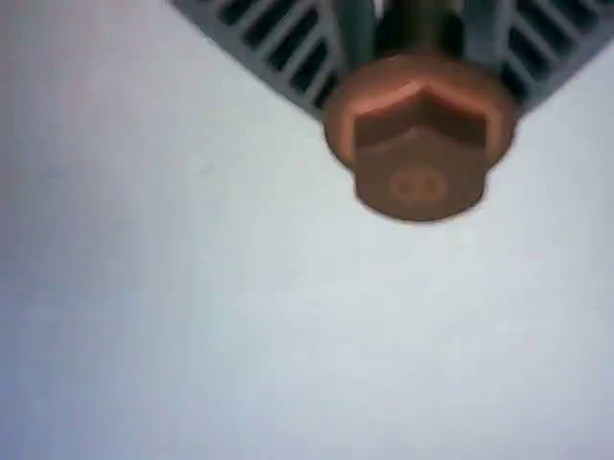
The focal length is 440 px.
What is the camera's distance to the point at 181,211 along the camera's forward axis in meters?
0.28

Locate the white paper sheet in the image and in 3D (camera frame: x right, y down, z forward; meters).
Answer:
(193,317), at (-0.065, 0.059, 0.274)

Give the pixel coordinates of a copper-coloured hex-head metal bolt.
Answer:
[419, 144]

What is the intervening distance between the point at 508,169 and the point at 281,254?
0.16 m

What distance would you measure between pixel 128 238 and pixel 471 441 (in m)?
0.25

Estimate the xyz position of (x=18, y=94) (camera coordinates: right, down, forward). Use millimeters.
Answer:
(-185, -87, 291)

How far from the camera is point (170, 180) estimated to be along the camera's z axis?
28.5cm

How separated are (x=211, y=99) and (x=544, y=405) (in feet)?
0.95

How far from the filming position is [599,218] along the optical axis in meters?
0.29

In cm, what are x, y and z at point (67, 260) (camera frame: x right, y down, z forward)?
(-14.5, 2.3, 27.7)

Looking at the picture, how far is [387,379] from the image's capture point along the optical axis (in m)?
0.27

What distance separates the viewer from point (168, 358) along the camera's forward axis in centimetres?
27.0

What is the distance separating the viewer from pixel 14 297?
27.3 cm

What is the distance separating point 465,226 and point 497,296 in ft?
0.16

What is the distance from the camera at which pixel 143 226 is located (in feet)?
0.92

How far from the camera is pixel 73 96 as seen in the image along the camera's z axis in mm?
291
